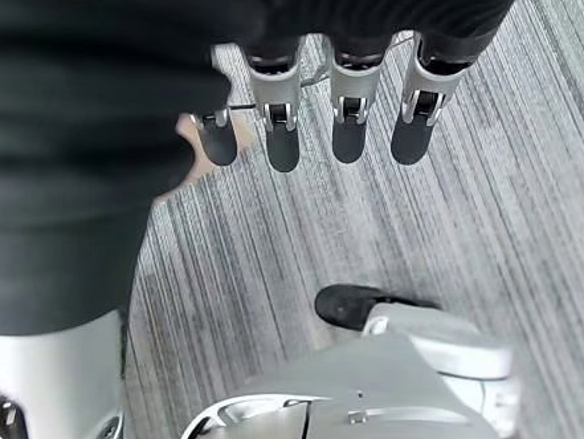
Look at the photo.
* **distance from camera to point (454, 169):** 62.7 cm
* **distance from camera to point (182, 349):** 68.8 cm
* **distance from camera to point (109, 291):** 7.1 cm
